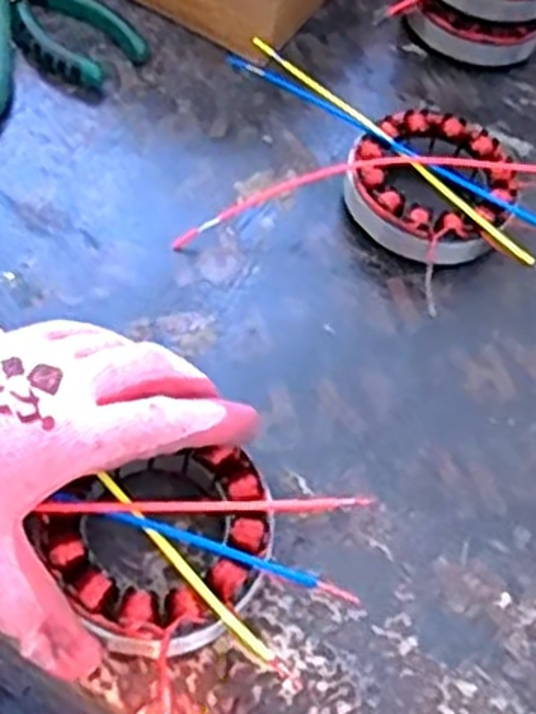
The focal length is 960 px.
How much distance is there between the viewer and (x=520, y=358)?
0.465 m

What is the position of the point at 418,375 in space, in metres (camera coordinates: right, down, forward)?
(0.070, 0.007, 0.451)

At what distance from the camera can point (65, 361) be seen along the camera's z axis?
1.166 feet

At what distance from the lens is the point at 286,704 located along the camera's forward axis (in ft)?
1.226

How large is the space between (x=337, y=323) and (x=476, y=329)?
6.8 cm

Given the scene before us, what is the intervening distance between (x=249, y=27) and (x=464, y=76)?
0.140 meters

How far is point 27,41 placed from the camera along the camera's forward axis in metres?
0.518

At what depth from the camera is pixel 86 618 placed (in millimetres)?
354

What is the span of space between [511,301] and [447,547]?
0.441ft

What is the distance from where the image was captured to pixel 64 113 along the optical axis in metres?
0.506

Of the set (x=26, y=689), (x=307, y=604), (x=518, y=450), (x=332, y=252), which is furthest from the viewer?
(x=26, y=689)

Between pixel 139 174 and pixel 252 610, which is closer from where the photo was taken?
pixel 252 610

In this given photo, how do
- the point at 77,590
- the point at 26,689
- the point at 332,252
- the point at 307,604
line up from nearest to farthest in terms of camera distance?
the point at 77,590 → the point at 307,604 → the point at 332,252 → the point at 26,689

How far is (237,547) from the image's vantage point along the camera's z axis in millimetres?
368

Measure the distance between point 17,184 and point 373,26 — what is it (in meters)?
0.248

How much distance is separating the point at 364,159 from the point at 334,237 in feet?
0.141

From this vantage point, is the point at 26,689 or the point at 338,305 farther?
the point at 26,689

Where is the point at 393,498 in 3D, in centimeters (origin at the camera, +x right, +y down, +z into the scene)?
(5.3, 5.8, 41.9)

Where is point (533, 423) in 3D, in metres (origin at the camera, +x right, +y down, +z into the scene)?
(0.121, 0.029, 0.448)

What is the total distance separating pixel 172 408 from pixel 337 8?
0.342 metres

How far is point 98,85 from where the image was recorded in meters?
0.517

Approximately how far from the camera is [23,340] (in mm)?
367

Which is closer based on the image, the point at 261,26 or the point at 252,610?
the point at 252,610
